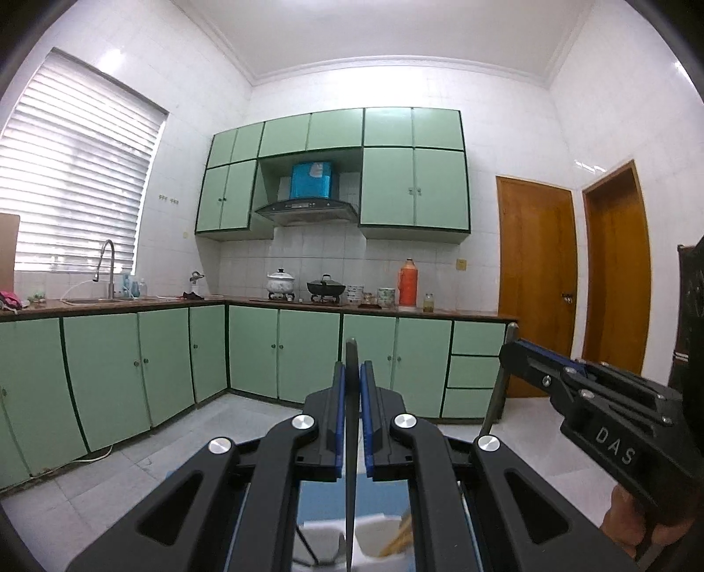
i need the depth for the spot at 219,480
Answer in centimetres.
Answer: Around 5.4cm
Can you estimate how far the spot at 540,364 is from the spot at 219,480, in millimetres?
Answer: Around 151mm
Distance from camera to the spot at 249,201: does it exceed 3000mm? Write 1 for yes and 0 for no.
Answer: 0
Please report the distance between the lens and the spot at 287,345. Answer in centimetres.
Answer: Around 188.2cm
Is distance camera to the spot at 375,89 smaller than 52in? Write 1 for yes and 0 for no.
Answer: 0
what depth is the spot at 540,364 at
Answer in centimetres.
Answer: Around 11.6cm
